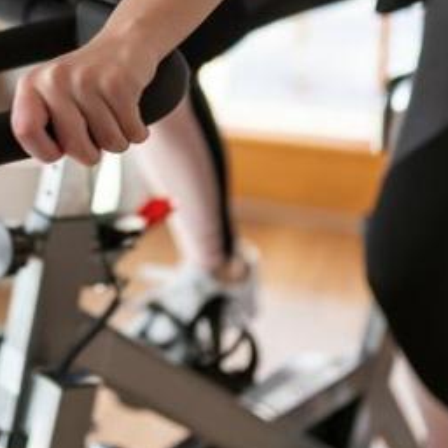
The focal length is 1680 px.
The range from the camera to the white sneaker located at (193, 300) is 1.795 m.
